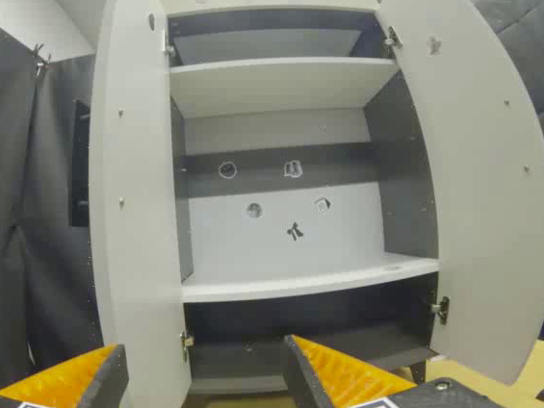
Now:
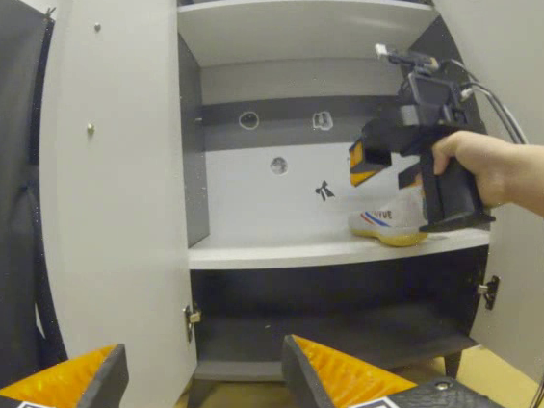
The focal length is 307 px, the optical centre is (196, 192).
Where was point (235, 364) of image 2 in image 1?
[225, 380]
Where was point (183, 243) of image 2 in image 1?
[177, 280]
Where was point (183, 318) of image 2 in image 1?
[179, 342]
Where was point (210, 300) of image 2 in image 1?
[198, 330]
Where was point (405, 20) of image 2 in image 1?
[369, 76]
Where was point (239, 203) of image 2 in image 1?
[219, 243]
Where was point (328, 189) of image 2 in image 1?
[299, 229]
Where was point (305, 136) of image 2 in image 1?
[278, 183]
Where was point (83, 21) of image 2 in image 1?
[111, 108]
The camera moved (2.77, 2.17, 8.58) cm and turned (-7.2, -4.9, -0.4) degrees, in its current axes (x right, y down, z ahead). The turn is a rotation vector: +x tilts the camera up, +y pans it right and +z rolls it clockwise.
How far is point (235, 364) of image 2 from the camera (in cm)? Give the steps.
Match in image 1: (225, 380)
Lens distortion: too large to triangulate
Depth: about 41.5 cm
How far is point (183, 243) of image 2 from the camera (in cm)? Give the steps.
Match in image 1: (177, 280)
Lens distortion: too large to triangulate
Depth: about 41.4 cm
